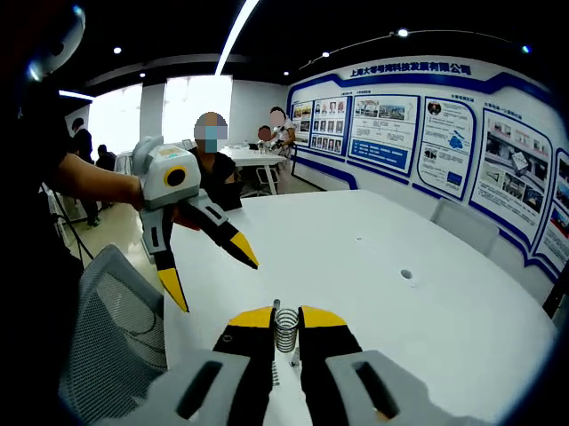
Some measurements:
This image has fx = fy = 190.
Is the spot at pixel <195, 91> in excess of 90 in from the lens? yes
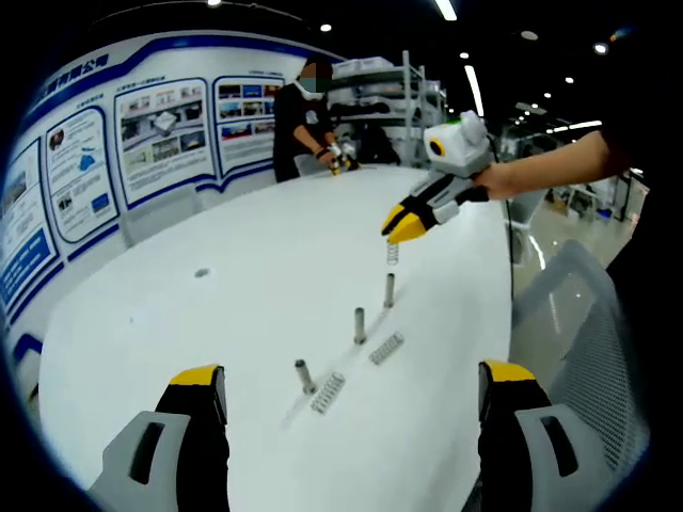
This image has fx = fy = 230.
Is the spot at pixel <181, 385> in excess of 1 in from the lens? yes
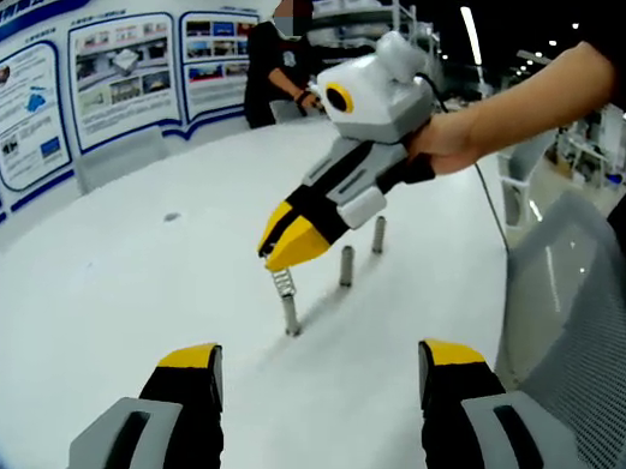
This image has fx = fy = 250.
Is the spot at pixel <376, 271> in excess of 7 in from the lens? yes
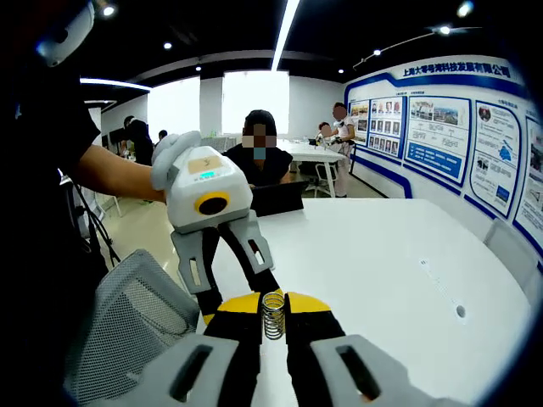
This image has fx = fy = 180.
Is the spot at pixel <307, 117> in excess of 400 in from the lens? no
